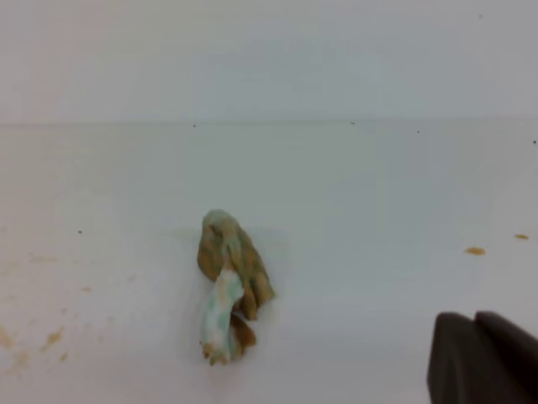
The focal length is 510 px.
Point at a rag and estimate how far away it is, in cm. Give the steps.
Pixel: (228, 282)
Edges: (234, 217), (238, 357)
Span in the image = √((238 - 234)² + (357 - 217)²) = 140 px
True span ≈ 9.8 cm
Depth = focal length × true span / span in the image = 510 × 9.8 / 140 = 35.7 cm
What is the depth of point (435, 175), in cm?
50.0
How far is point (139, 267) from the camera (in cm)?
39.3
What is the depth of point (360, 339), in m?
0.343
